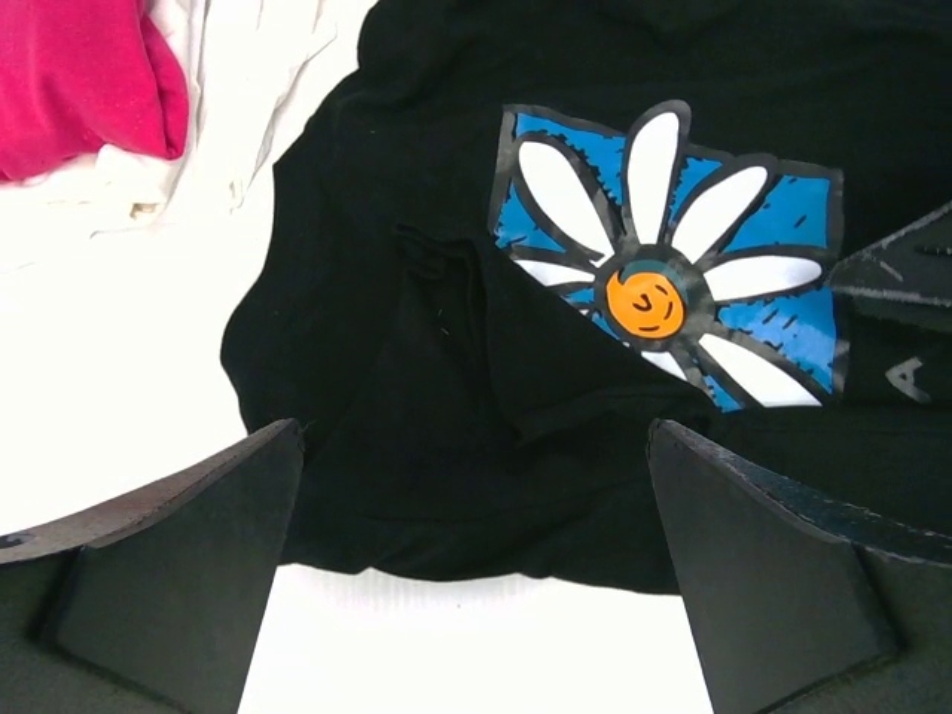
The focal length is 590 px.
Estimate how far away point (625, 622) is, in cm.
28.7
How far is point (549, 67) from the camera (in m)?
0.348
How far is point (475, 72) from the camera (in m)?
0.350
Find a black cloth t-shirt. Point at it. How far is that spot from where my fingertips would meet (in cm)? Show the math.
Where the fingertips would meet: at (473, 433), depth ≈ 14.9 cm
Black cloth t-shirt: at (557, 208), depth ≈ 32.9 cm
Ahead = object depth − fingertip depth = 32.9 − 14.9 = 18.0 cm
Right of the fingertips ≈ 4.5 cm
Down from the fingertips ≈ -10.6 cm
Total distance = √(ahead² + right² + down²) = √(18.0² + 4.5² + (-10.6)²) = 21.4 cm
